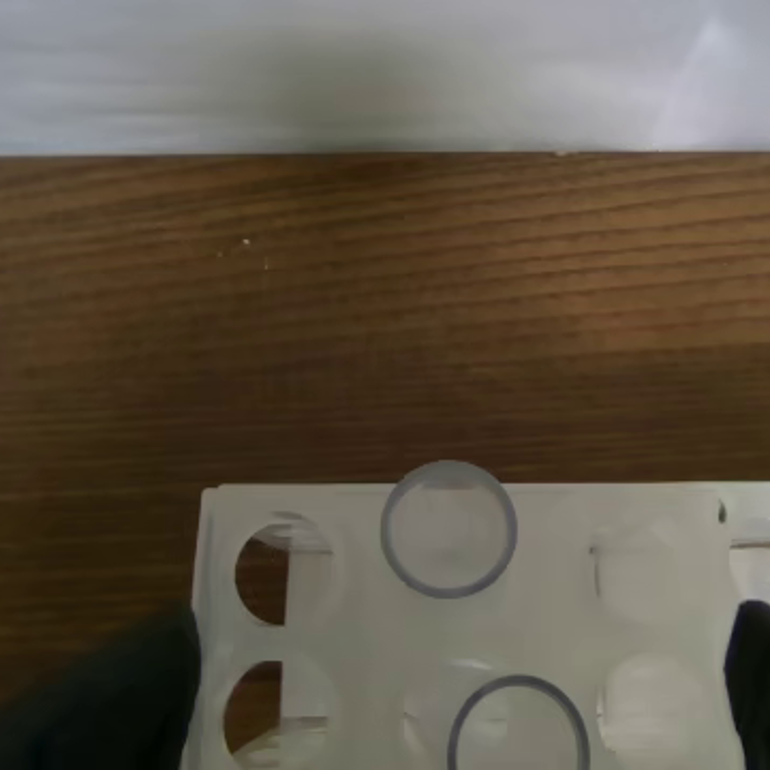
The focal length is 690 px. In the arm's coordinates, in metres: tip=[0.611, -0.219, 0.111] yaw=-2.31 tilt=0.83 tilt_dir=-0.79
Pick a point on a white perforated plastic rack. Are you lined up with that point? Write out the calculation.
White perforated plastic rack: pixel (550, 670)
Where the gripper would land if it went straight down: (453, 644)
Error right in the picture ~ 0.017 m
Error up in the picture ~ -0.004 m
Picture right, in the arm's axes = (cos(yaw), sin(yaw)) = (cos(-2.31), sin(-2.31)) = (-0.674, -0.739)
Picture up, in the arm's axes = (-sin(yaw), cos(yaw)) = (0.739, -0.674)
Move = error right * picture right + error up * picture up = 0.017 * (-0.674, -0.739) + (-0.004) * (0.739, -0.674) = (-0.014, -0.010) m
Goal = tip + move = (0.611, -0.219) + (-0.014, -0.010) = (0.597, -0.229) m
Length of the move = sqrt((-0.014)**2 + (-0.010)**2) = 0.017 m
Lined up (within 0.02 m)? 0.017 < 0.02, so yes
